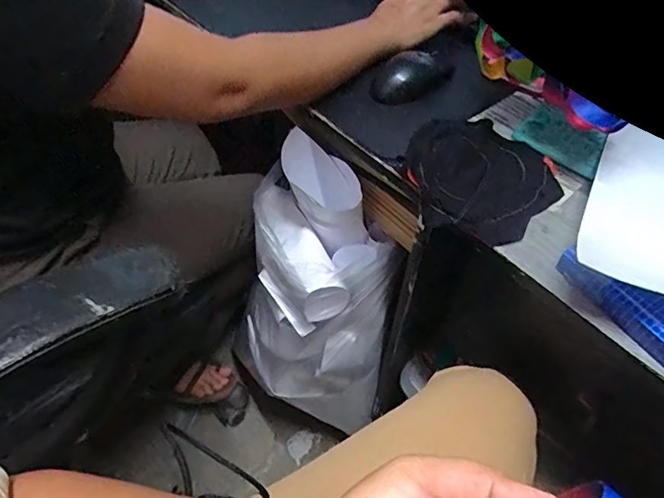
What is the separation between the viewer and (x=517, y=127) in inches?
20.92

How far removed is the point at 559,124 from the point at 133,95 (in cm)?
43.6

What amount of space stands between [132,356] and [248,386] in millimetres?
454

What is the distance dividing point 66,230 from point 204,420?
55.9 centimetres

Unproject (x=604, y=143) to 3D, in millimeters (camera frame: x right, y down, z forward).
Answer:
(285, -110, 507)

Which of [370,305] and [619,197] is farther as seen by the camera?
[370,305]

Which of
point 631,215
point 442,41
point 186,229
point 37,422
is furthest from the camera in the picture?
point 186,229

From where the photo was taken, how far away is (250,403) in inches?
39.50

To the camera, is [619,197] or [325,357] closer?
[619,197]

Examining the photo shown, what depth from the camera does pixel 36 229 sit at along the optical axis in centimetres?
53.0

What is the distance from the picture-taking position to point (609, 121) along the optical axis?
0.438 meters

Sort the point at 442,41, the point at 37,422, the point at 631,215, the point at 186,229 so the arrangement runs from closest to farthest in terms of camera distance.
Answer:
the point at 631,215 → the point at 37,422 → the point at 442,41 → the point at 186,229

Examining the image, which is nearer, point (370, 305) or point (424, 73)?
point (424, 73)

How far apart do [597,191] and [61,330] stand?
0.495 metres

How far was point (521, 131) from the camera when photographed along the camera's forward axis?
20.74 inches

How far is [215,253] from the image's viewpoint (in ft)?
2.407

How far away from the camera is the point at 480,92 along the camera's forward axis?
593 mm

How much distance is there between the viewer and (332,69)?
1.787 feet

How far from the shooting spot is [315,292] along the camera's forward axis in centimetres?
56.9

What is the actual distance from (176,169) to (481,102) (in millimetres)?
535

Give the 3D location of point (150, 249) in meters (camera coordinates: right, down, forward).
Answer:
(-0.190, 0.000, 0.508)

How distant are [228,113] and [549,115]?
351 millimetres

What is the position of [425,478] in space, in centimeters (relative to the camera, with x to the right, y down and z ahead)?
(3.7, 9.1, 19.1)
